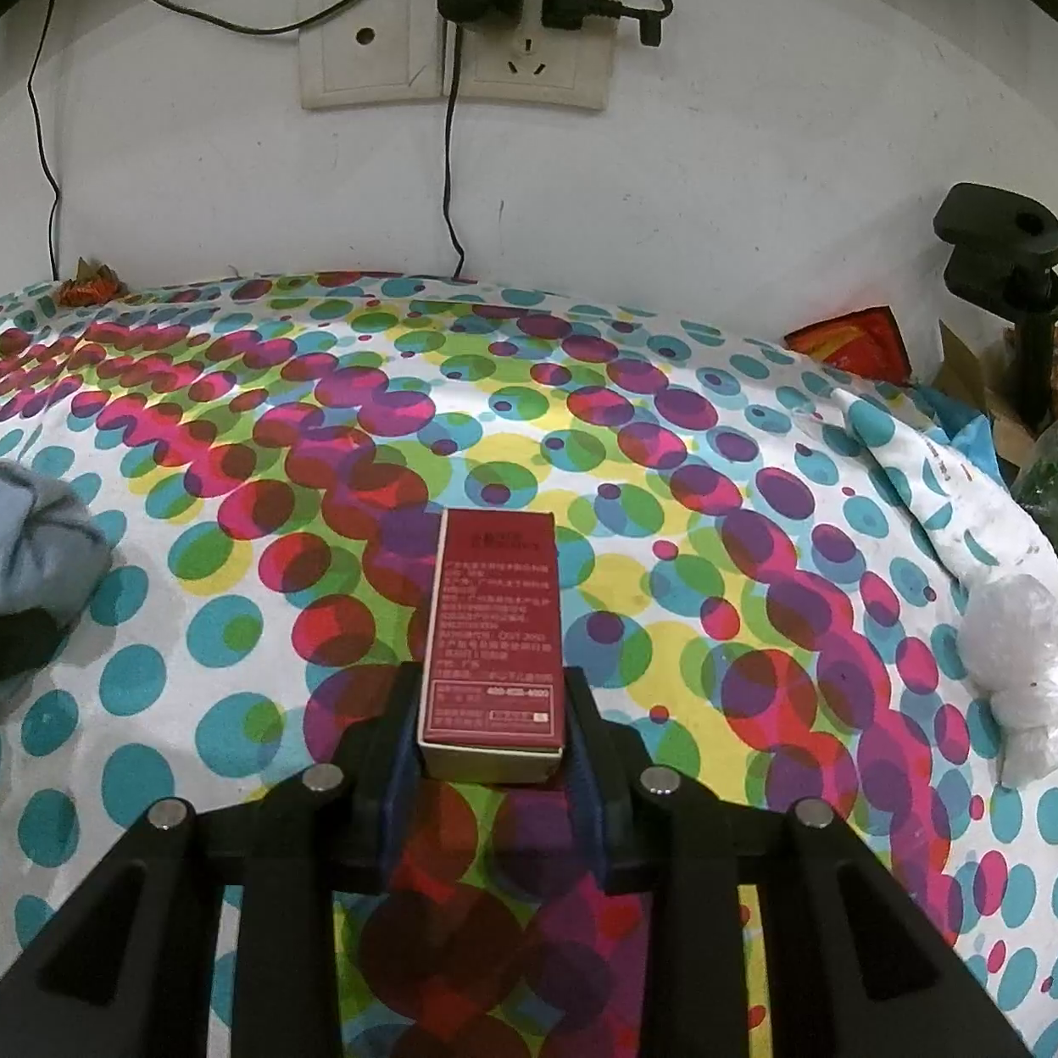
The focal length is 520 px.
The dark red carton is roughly 28 millimeters across.
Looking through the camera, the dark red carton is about 109 millimeters away.
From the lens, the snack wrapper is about 294 millimeters away.
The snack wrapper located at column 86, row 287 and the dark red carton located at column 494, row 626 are 441 millimeters apart.
